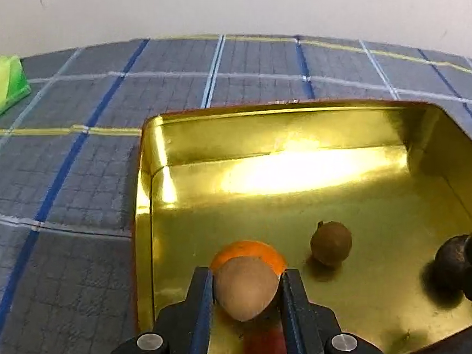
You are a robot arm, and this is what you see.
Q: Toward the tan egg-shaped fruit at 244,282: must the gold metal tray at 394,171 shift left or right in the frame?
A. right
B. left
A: B
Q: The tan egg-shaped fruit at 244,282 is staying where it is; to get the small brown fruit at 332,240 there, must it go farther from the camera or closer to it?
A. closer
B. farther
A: A
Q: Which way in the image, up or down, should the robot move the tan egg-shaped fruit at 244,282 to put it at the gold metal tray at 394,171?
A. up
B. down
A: A
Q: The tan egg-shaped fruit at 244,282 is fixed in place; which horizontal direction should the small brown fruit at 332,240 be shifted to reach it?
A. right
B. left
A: B
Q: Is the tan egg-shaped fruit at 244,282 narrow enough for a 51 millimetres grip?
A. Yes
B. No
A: A
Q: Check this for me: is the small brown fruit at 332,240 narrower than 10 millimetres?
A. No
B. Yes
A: A
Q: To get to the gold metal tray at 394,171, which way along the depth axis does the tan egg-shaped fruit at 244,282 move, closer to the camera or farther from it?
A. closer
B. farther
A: B
